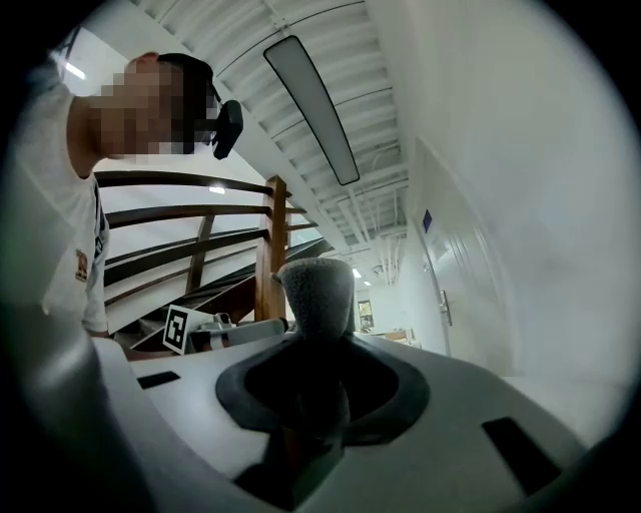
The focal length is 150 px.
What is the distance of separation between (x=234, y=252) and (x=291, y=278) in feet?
8.904

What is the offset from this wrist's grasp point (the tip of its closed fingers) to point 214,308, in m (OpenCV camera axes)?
(-0.572, 0.226, 0.582)

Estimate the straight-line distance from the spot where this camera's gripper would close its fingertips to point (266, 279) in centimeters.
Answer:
92.7

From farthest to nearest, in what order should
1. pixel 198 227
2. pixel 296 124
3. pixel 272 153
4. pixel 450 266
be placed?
pixel 198 227 > pixel 272 153 > pixel 296 124 > pixel 450 266

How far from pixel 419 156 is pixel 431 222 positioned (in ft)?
1.945

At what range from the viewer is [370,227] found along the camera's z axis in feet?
8.576

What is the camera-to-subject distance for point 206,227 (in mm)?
1875

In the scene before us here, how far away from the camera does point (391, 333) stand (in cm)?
435.5

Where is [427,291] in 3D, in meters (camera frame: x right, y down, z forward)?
(1.424, 0.476, 1.799)

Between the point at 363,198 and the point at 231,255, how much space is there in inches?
87.20

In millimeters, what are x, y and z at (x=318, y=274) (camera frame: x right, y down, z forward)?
(-2, 11, 91)

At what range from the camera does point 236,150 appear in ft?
3.521

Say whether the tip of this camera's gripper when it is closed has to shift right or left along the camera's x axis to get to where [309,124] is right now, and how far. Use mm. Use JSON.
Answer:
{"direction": "left", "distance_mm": 81}

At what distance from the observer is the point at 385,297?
185.40 inches

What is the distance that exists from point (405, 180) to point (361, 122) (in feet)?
2.623

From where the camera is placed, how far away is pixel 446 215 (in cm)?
88.7

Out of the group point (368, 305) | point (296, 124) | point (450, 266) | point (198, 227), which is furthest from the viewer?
point (368, 305)

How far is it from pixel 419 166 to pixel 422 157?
13.8 centimetres

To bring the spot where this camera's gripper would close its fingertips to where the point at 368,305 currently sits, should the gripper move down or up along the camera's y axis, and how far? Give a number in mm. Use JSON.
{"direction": "down", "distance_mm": 1593}

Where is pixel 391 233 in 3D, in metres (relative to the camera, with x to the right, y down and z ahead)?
(1.191, -0.388, 2.486)

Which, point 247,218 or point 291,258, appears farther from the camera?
point 247,218

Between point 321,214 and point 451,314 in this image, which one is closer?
point 451,314

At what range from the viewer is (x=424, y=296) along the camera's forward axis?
201.0cm

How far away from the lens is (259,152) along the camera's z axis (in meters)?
1.165

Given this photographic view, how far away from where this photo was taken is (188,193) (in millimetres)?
1533

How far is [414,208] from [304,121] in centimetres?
152.0
